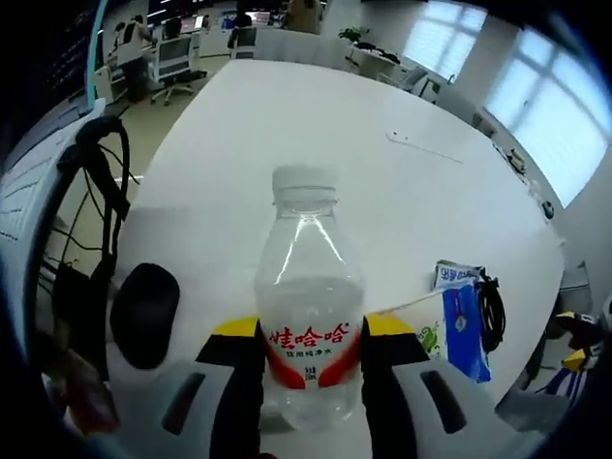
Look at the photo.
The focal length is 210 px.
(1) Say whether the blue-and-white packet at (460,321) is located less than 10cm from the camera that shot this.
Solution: no
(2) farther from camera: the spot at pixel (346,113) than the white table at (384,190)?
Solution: yes
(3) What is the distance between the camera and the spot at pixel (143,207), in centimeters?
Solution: about 19.5cm
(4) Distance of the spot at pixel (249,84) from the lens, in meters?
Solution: about 0.436m
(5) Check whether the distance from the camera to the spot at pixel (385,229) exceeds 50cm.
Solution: no
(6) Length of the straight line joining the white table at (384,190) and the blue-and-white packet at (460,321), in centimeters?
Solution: about 21.2cm
